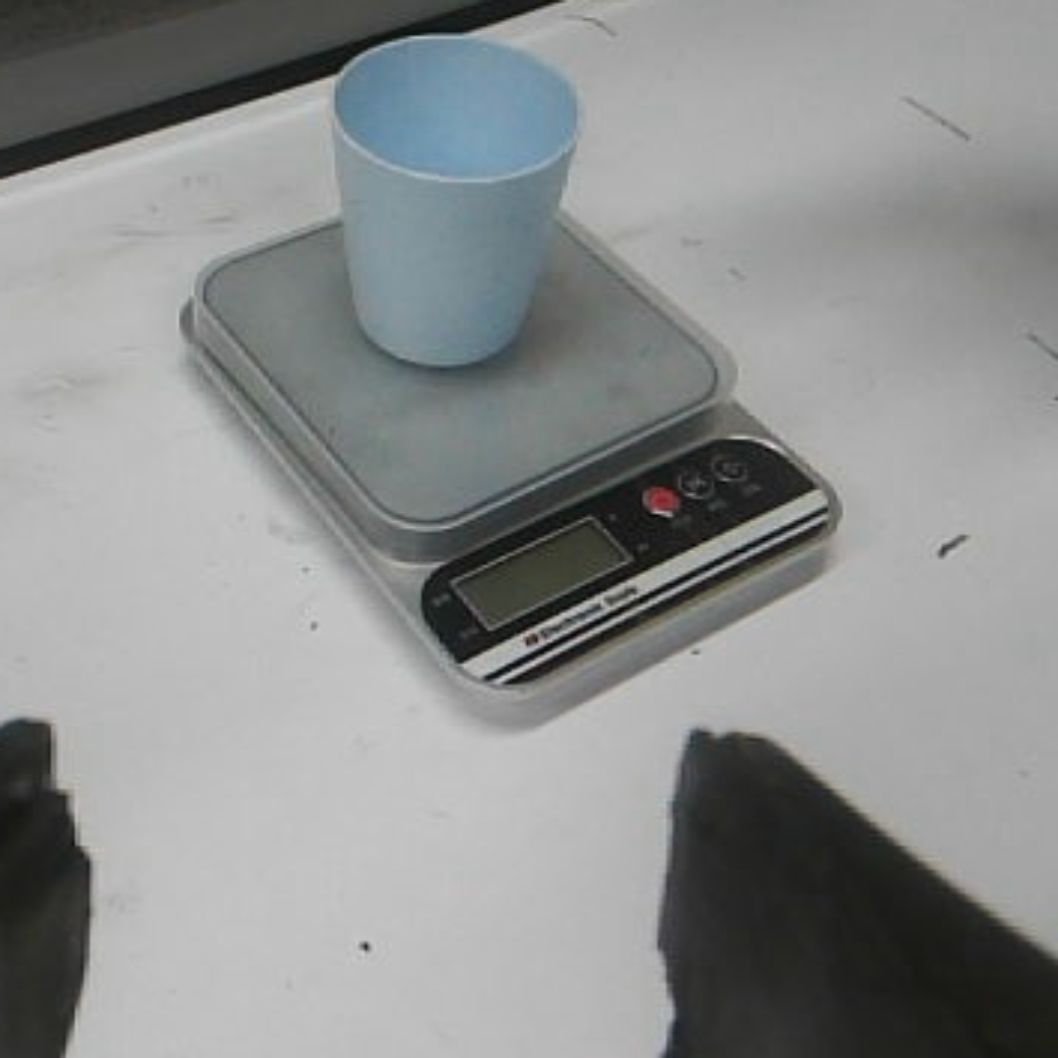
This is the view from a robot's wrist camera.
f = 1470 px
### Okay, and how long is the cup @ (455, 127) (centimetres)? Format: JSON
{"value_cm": 10.1}

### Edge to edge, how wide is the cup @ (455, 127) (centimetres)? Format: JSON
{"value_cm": 6.3}

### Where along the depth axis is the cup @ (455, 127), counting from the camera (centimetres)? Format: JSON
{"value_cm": 46.5}

